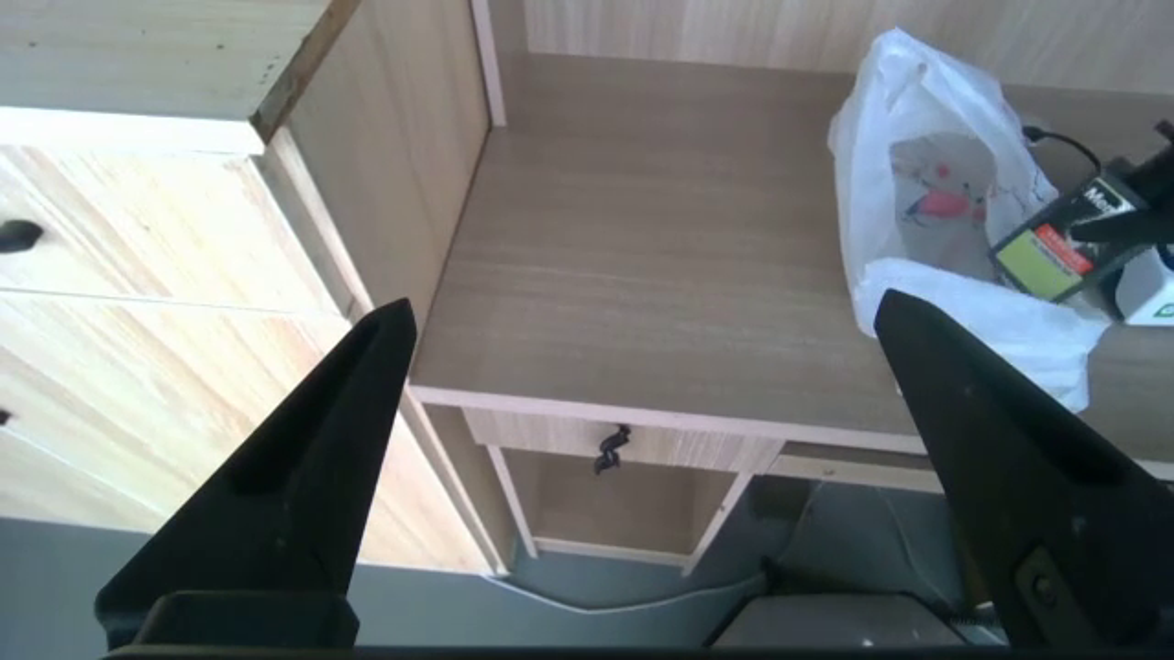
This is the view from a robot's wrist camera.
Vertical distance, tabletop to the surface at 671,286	0 mm
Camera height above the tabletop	431 mm
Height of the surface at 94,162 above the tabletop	229 mm
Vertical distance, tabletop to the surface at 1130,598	357 mm
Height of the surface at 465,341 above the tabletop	0 mm
